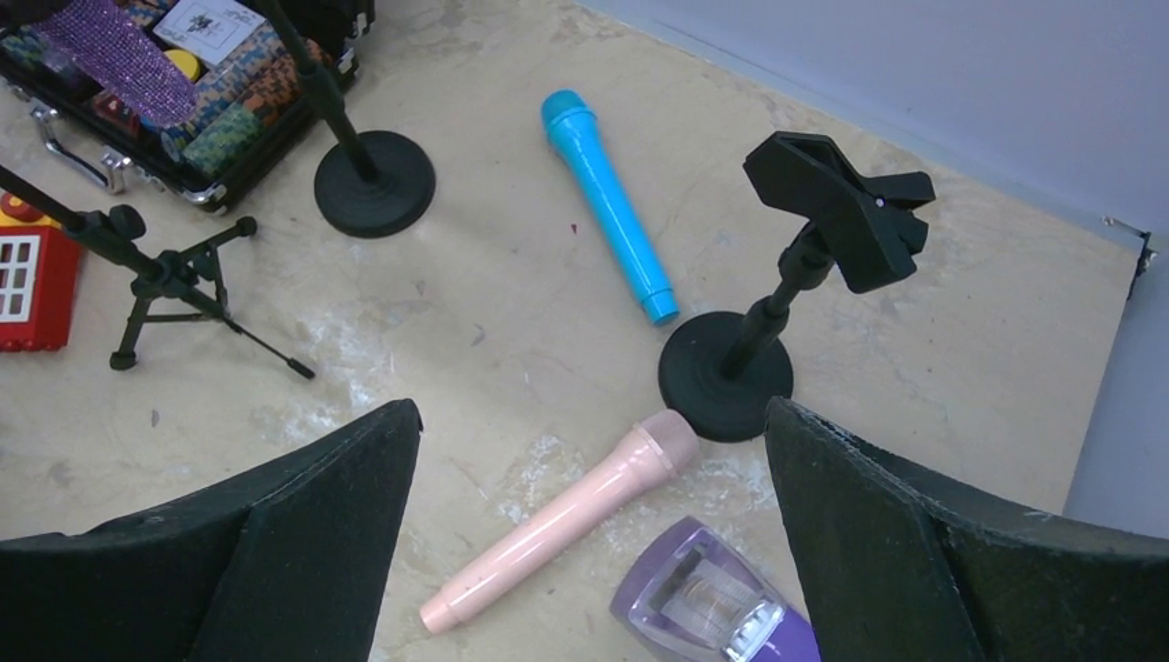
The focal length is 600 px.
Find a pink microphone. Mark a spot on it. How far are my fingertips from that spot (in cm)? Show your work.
Where the fingertips would meet: at (587, 445), depth: about 14.8 cm
Pink microphone: at (558, 522), depth: about 42.8 cm
Forward = object depth - fingertip depth = 42.8 - 14.8 = 28.0 cm
Right of the fingertips: about -2.4 cm
Down from the fingertips: about 10.5 cm
Straight-line distance = sqrt(forward^2 + right^2 + down^2) = sqrt(28.0^2 + (-2.4)^2 + 10.5^2) = 30.0 cm
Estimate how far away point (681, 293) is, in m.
0.526
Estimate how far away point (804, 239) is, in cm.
27.4
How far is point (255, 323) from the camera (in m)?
0.514
